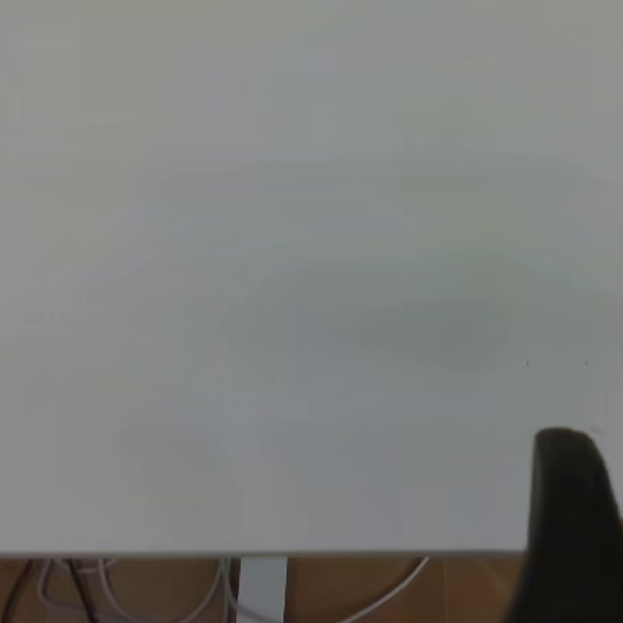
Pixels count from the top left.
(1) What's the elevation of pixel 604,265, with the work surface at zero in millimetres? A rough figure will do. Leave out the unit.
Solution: 0
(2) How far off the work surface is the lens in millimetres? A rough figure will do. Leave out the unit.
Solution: 466
